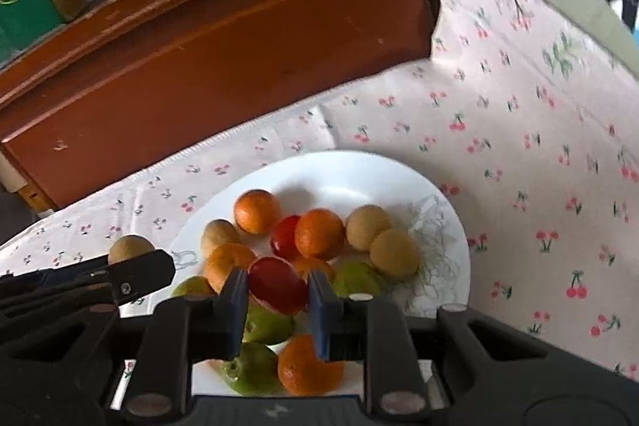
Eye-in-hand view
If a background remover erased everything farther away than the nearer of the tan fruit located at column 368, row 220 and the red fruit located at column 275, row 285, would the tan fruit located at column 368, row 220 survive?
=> No
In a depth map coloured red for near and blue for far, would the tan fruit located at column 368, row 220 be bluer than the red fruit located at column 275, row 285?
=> Yes
